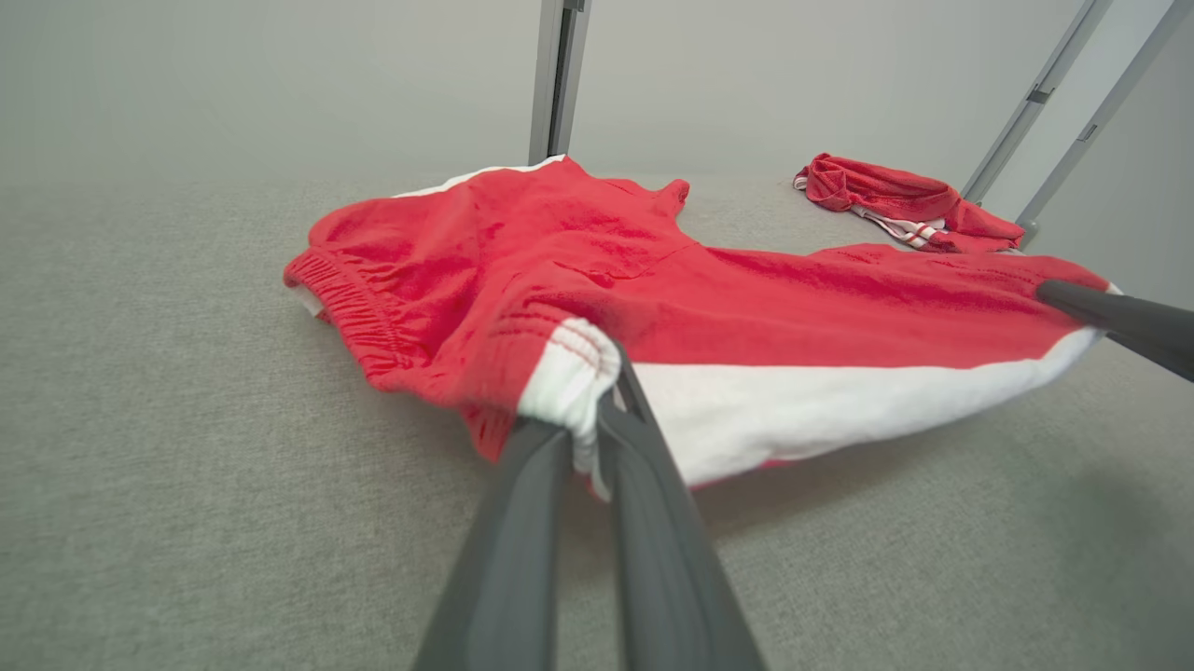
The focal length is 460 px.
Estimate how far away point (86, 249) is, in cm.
24.3
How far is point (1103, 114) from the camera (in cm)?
89.4
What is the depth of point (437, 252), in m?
0.219
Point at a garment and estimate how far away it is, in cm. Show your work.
Location: (906, 201)
Endpoints: (811, 163), (1005, 249)
Apparent size = sqrt((1005 - 811)^2 + (249 - 163)^2) = 212 px
Physical size: about 20.4 cm
Distance = focal length * physical size / apparent size = 460 * 20.4 / 212 = 44.3 cm
